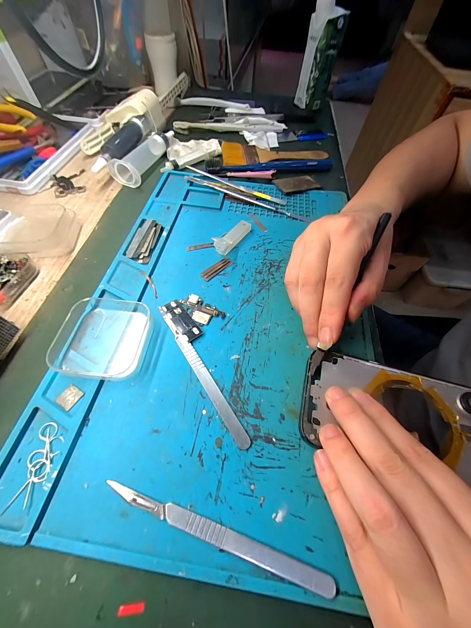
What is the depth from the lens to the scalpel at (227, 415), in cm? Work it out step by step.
Opposite edges: (170, 302), (247, 449)
Physical span across the line of sight ≈ 12.9 cm
Apparent span = √((247 - 170)² + (449 - 302)²) = 166 px
Focal length ≈ 230 px
Distance from the camera = focal length · physical span / apparent span = 230 · 12.9 / 166 = 17.9 cm
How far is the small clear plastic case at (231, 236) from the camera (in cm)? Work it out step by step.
Opposite edges: (246, 221), (216, 251)
Physical span across the line of sight ≈ 4.6 cm
Apparent span = √((246 - 216)² + (251 - 221)²) = 42 px
Distance from the camera = focal length · physical span / apparent span = 230 · 4.6 / 42 = 25.2 cm
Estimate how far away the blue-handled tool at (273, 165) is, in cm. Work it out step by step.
Opposite edges: (205, 166), (332, 165)
Physical span across the line of sight ≈ 18.1 cm
Apparent span = √((332 - 205)² + (166 - 165)²) = 127 px
Distance from the camera = focal length · physical span / apparent span = 230 · 18.1 / 127 = 32.8 cm
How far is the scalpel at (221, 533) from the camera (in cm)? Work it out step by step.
Opposite edges: (106, 482), (337, 589)
Physical span across the line of sight ≈ 14.4 cm
Apparent span = √((337 - 106)² + (589 - 482)²) = 255 px
Distance from the camera = focal length · physical span / apparent span = 230 · 14.4 / 255 = 13.0 cm
